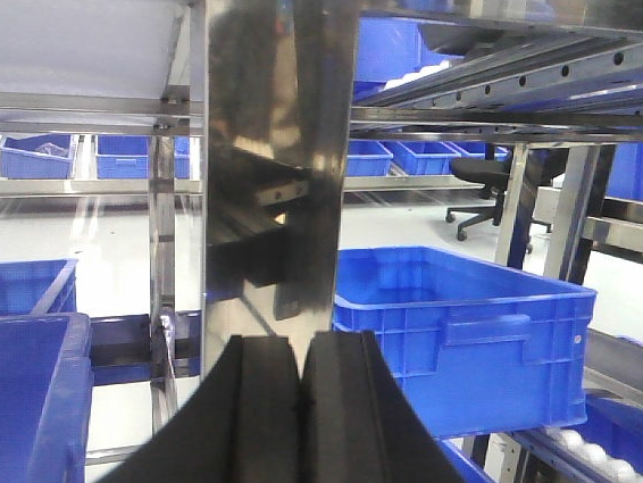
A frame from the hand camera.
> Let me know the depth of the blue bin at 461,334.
62.5 centimeters
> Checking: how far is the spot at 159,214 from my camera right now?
86.9 centimeters
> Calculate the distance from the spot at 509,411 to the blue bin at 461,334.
12.0 centimeters
